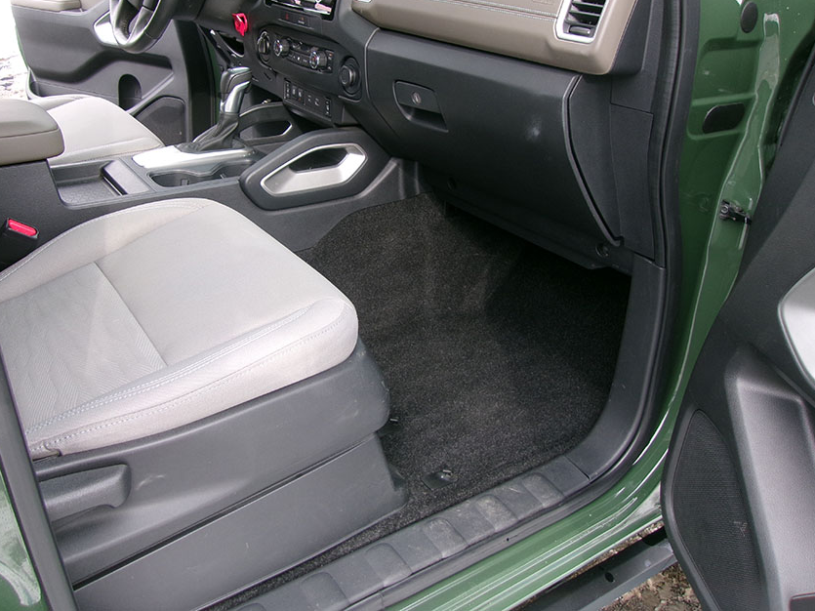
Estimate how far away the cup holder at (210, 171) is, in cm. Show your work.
Edge pixels: (152, 181), (254, 161)
Physical span ≈ 18.8 cm
Span in the image = √((254 - 152)² + (181 - 161)²) = 104 px
Focal length ≈ 760 px
Depth = focal length · physical span / span in the image = 760 · 18.8 / 104 = 137.4 cm
